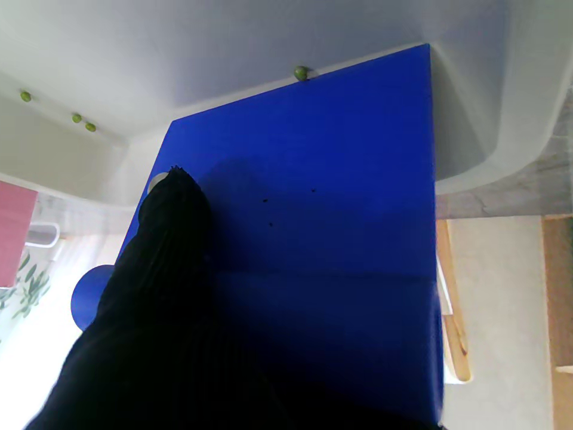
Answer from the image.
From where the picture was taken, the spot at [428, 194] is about 0.081 m away.
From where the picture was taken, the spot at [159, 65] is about 0.125 m away.
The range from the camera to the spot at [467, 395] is 0.250 m.
